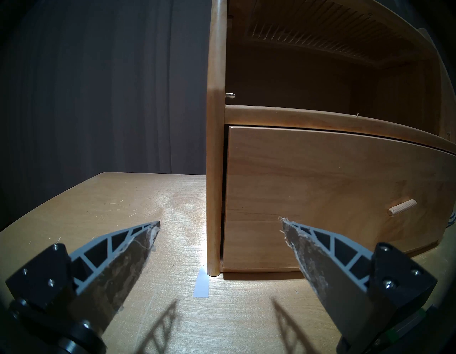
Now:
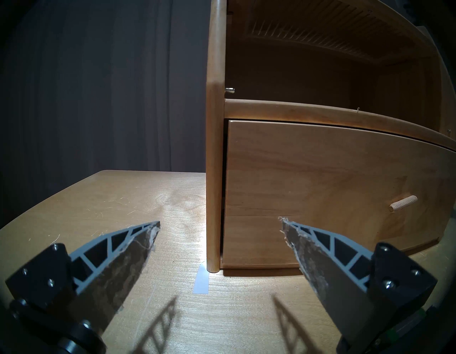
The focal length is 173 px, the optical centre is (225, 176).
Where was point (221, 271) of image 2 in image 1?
[221, 275]
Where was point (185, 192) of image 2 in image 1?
[185, 195]
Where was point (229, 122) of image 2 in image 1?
[230, 128]
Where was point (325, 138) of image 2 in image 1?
[325, 143]
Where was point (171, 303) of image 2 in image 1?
[172, 307]
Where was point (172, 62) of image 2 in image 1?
[173, 64]
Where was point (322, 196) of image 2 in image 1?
[321, 201]
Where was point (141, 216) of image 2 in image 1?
[141, 219]
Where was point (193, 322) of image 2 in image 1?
[194, 326]
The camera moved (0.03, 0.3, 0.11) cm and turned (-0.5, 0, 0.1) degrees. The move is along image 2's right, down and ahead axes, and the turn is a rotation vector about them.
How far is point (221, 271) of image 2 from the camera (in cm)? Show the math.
Match in image 1: (221, 275)
Lens distortion: small
Without the rotation = (221, 275) rotated by (0.5, 0, -0.1) degrees = (221, 273)
Shift in y = 273 - 271 = 2 px, too small to triangulate
Depth ≈ 18.5 cm
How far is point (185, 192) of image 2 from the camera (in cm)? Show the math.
Match in image 1: (185, 195)
Lens distortion: small
Without the rotation = (185, 195) rotated by (0.5, 0, -0.1) degrees = (185, 194)
Shift in y = 194 - 192 = 2 px, too small to triangulate
Depth ≈ 38.2 cm
